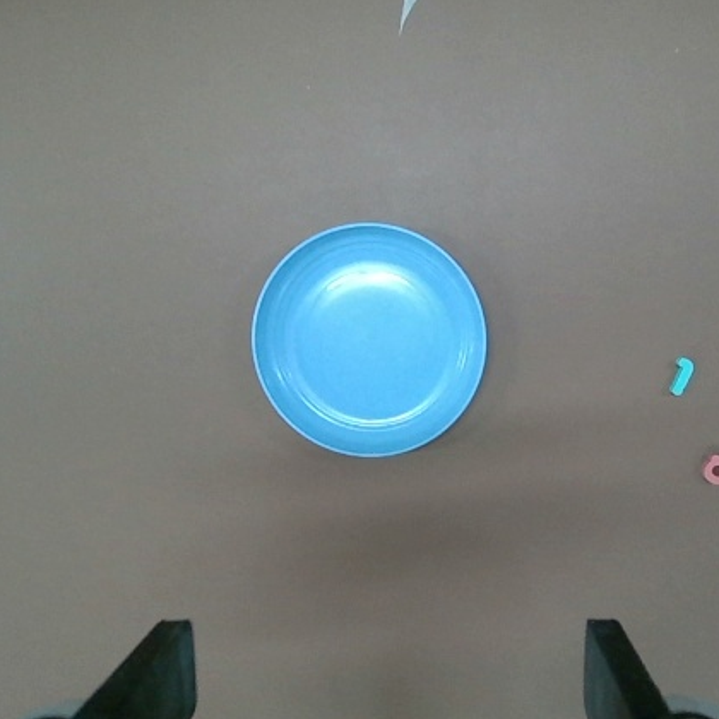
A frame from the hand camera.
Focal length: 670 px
Before the grasp: does the blue plate fit within a 0.3 meters grip aperture?
yes

What's the camera depth reading for the blue plate, in meters?
0.576 meters

